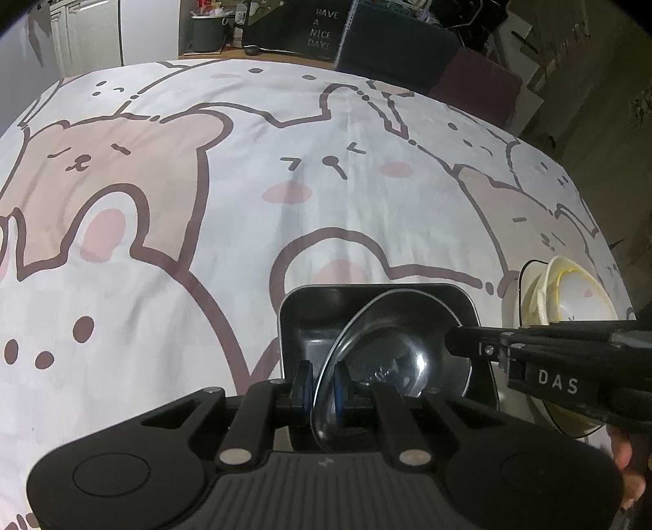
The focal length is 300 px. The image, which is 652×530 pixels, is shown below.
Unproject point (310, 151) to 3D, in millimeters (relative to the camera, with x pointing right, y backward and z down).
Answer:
(-16, -309, -161)

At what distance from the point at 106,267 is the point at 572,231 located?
26.42 inches

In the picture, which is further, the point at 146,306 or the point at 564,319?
the point at 564,319

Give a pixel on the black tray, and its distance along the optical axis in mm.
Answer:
(326, 309), 190 mm

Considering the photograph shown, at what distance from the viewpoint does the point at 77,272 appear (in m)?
0.189

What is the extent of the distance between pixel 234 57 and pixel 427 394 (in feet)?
7.045

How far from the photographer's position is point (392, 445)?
6.4cm

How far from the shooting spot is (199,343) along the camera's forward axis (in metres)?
0.195

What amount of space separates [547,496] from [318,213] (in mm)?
264

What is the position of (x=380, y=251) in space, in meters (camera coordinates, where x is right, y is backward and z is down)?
(0.049, -0.267, -0.041)

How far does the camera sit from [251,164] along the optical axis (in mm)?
281

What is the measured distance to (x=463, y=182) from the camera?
0.360 meters

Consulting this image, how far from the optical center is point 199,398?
89 mm

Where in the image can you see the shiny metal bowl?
(390, 347)

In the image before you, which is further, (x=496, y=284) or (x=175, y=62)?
(x=175, y=62)

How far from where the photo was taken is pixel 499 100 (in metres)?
1.503

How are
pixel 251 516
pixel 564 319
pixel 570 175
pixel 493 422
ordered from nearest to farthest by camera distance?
pixel 251 516
pixel 493 422
pixel 564 319
pixel 570 175

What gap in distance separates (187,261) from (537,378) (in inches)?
9.31

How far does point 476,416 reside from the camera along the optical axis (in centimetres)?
7.9
